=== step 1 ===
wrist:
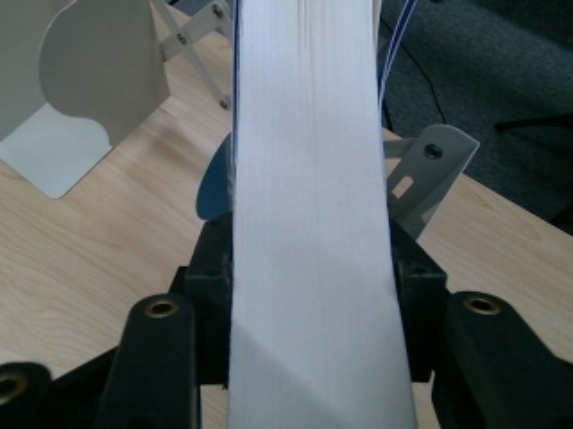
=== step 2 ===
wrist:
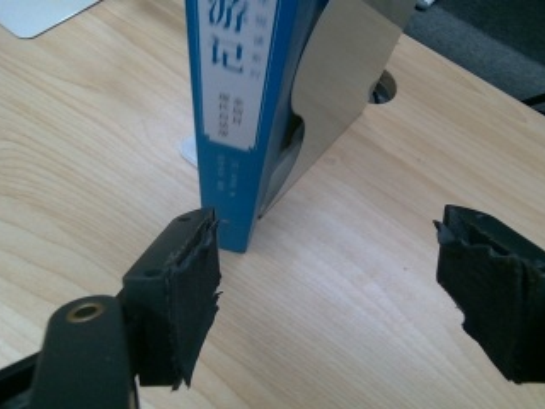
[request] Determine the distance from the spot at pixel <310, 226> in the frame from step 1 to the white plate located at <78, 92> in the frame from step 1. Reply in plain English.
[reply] About 25 cm, straight-line.
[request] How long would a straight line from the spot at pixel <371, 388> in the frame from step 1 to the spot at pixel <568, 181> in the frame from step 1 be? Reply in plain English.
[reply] About 141 cm.
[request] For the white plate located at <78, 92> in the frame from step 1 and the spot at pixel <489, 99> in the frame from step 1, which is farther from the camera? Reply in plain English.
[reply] The spot at pixel <489, 99> in the frame from step 1 is further.
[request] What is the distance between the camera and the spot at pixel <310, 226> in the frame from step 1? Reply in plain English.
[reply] Roughly 8 cm from the viewpoint.
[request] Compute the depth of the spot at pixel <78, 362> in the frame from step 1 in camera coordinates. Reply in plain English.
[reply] It's about 29 cm away.
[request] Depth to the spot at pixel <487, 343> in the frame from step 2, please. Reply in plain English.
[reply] The depth is 8 cm.
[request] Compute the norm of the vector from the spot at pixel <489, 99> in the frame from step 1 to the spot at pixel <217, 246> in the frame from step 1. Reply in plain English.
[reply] Estimated: 143 cm.
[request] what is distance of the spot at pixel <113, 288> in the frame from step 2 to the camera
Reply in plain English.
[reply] The depth is 23 cm.
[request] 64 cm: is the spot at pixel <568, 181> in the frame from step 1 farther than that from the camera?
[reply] Yes.
